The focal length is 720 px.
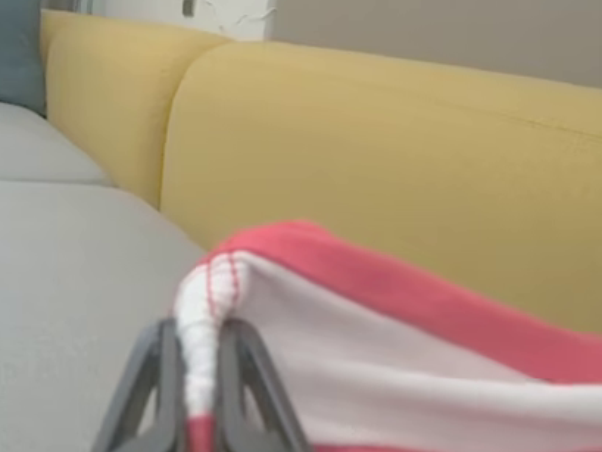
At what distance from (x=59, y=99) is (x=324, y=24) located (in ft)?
3.59

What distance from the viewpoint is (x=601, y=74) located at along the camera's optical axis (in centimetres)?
100.8

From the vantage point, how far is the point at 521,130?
2.439 feet

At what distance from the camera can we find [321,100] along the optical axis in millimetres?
1025

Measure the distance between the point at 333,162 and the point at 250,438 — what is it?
35.07 inches

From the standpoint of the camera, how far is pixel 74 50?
7.077 ft

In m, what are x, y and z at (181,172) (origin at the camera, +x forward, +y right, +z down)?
(1.418, -0.236, -0.105)

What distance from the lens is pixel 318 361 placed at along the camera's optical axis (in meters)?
0.12

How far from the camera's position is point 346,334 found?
124mm

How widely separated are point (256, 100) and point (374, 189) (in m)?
0.36

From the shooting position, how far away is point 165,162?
149.3cm

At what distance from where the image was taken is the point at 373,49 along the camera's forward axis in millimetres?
1435

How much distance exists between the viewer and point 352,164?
92.9cm

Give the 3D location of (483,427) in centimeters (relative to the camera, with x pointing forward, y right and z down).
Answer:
(13.0, 3.2, 3.6)

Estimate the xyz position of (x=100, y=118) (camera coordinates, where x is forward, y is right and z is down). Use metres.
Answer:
(1.855, -0.523, -0.282)

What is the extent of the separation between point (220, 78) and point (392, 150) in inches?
21.11

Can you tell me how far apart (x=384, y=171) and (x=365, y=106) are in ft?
0.38
